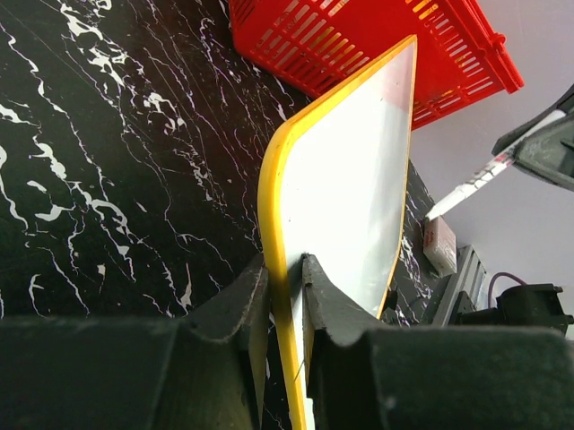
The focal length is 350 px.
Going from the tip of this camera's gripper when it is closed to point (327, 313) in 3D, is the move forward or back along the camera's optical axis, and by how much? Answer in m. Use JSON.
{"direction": "back", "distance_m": 0.065}

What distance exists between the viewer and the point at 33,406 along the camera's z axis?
2.9 centimetres

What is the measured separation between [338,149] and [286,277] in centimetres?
8.9

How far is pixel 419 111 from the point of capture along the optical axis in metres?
0.602

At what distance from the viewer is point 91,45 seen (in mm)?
301

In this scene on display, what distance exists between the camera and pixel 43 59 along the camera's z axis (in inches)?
10.39

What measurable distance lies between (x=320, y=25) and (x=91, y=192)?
0.327 m

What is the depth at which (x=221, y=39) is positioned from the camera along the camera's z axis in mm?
443

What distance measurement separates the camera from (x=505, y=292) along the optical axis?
0.538 meters

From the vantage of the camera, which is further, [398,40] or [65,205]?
[398,40]

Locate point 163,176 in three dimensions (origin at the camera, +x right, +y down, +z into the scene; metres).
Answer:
(-0.107, -0.036, 0.298)

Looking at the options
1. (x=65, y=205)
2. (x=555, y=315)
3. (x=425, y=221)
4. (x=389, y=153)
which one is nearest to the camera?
(x=65, y=205)

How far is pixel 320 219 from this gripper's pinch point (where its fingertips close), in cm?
3.1

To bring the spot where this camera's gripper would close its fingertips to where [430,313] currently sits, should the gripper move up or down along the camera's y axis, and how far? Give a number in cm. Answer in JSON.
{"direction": "down", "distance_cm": 13.1}

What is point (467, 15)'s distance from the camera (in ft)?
1.353

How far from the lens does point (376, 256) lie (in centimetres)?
33.3

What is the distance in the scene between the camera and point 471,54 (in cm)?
47.9

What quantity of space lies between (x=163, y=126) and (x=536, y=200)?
29.73 inches

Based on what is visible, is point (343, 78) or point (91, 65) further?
point (343, 78)

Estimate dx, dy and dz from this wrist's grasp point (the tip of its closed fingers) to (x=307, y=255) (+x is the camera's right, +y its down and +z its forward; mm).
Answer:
(10, -4, -5)

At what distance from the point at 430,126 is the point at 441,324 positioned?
43.7cm

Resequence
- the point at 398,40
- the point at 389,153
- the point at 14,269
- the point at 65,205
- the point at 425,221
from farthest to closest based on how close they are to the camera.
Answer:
the point at 425,221, the point at 398,40, the point at 389,153, the point at 65,205, the point at 14,269

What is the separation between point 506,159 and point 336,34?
0.286 meters

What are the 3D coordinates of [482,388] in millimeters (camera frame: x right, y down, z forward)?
(17, 15, 30)

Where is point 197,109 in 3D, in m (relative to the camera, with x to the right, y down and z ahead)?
(-0.094, -0.113, 0.361)

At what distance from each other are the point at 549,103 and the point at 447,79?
0.284 metres

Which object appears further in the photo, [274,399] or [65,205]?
[274,399]
